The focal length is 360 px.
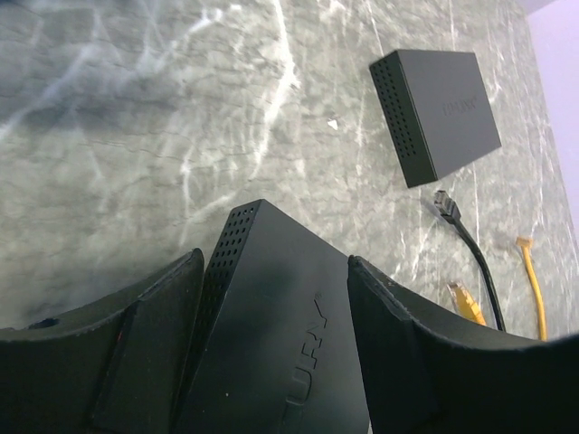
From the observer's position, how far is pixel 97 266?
12.9 centimetres

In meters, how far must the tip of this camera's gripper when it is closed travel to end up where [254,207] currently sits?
0.024

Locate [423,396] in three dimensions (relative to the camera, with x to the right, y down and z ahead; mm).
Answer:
(25, 33, 66)

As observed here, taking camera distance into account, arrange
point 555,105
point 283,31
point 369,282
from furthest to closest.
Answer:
1. point 555,105
2. point 283,31
3. point 369,282

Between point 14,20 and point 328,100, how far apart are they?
163mm

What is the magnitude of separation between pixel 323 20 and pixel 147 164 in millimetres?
170

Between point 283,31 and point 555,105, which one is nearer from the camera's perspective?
point 283,31

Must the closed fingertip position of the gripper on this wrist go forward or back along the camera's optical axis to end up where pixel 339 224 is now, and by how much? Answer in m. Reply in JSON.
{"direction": "forward", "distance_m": 0.068}

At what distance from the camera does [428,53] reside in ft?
0.919

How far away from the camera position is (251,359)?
0.430ft

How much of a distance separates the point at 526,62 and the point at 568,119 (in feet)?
0.447

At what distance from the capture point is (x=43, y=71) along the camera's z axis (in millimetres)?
128

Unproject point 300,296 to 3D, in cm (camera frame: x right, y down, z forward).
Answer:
(0.5, 3.3, 15.3)

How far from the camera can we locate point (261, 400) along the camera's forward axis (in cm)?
13.0

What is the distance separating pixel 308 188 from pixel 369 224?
0.058 meters

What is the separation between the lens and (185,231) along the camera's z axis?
6.02 inches

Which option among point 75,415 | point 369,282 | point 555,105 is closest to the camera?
point 75,415

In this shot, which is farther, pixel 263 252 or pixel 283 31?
pixel 283 31

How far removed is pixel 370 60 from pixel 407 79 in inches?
1.44

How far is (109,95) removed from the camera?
0.465 feet

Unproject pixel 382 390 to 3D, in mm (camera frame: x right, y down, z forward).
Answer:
(25, 45, 94)

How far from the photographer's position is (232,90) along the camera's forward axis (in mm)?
182

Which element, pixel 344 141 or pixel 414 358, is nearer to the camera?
pixel 414 358

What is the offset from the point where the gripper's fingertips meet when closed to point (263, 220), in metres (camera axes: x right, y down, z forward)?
(-0.004, -0.017, 0.000)

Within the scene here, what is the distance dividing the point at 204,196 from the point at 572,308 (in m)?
0.600

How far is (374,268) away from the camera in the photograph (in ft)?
0.405

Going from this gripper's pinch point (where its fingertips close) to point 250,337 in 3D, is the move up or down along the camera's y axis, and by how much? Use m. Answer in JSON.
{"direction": "down", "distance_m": 0.027}
